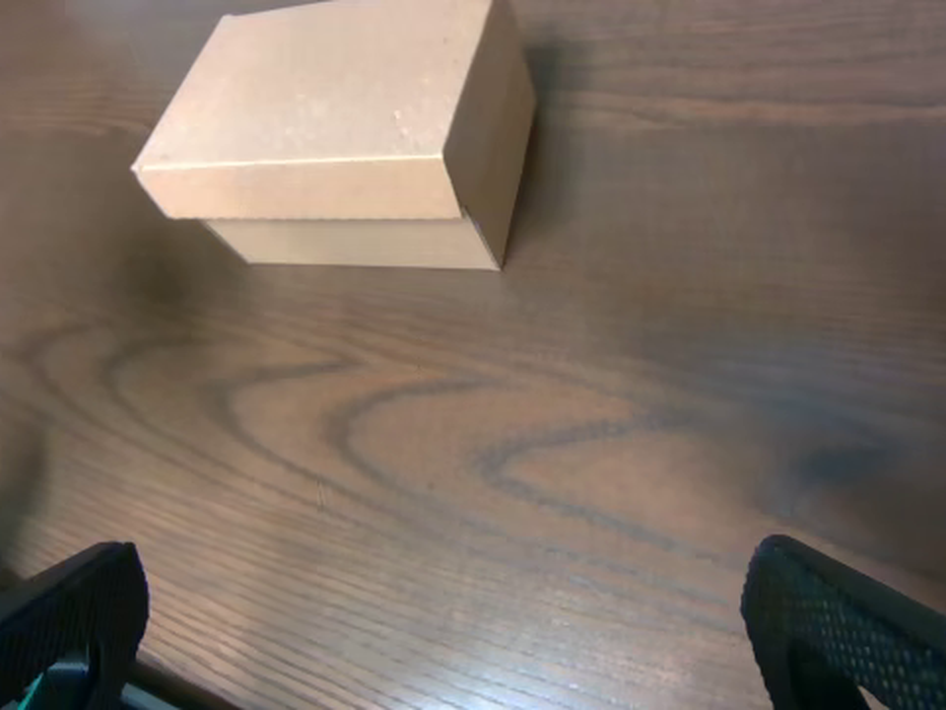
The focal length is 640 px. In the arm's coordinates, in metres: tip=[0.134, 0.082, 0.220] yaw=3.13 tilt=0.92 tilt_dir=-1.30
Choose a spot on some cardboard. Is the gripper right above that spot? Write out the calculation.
Cardboard: at (336, 144)
Where the gripper would land: (613, 633)
Offset right in the image ≈ -0.100 m
Offset up in the image ≈ 0.222 m
Image right, in the arm's axes = (cos(yaw), sin(yaw)) = (cos(3.13), sin(3.13)) = (-1.000, 0.012)
Image up, in the arm's axes = (-sin(yaw), cos(yaw)) = (-0.012, -1.000)
Move = offset right × image right + offset up × image up = -0.100 × (-1.000, 0.012) + 0.222 × (-0.012, -1.000) = (0.097, -0.223) m
New position = tip + move = (0.134, 0.082) + (0.097, -0.223) = (0.231, -0.141) m
Length of the move = √(0.097² + (-0.223)²) = 0.243 m
Lined up (within 0.02 m)? 0.243 ≥ 0.02, so no
